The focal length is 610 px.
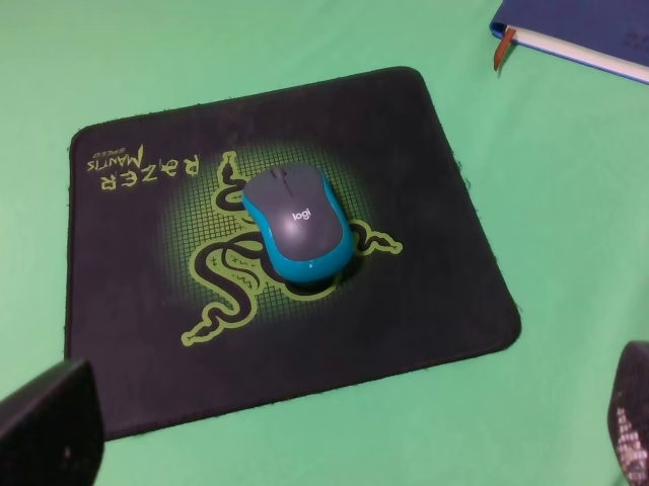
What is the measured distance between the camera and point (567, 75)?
0.458 meters

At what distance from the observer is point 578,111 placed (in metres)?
0.441

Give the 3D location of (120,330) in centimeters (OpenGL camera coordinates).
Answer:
(-12.6, -5.1, -37.3)

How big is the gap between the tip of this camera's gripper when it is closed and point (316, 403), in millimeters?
227

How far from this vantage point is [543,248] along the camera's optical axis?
1.270 ft

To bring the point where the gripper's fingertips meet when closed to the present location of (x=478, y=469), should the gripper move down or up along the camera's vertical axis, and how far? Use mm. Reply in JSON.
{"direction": "down", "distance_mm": 85}

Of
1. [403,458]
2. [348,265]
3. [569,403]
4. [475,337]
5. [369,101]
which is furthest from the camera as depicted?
[369,101]

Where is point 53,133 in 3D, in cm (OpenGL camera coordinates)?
(-20.7, 8.5, -46.6)

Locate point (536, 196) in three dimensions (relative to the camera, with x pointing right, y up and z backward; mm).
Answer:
(136, 33, -408)

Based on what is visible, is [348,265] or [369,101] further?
[369,101]

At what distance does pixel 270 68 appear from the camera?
19.04 inches

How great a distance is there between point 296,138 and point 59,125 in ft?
0.600

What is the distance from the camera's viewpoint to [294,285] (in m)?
0.381

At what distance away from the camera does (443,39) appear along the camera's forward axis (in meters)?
0.485

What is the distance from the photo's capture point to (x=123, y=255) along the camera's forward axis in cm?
40.1

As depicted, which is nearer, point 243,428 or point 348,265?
point 243,428

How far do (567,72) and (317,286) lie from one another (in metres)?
0.252

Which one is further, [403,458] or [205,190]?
[205,190]

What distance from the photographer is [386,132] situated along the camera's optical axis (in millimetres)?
441

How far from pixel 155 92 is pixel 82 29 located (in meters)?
0.110

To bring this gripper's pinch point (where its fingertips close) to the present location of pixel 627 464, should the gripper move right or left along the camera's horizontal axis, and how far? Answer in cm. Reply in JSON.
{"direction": "right", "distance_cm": 4.2}

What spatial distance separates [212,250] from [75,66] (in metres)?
0.225

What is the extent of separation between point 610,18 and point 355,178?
0.763 ft

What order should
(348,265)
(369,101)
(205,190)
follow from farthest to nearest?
(369,101) → (205,190) → (348,265)

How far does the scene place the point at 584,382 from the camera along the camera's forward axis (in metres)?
0.104

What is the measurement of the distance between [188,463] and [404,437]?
0.116m

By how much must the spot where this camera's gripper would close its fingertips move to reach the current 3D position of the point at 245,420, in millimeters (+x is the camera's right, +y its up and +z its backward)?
(-50, -66, -217)
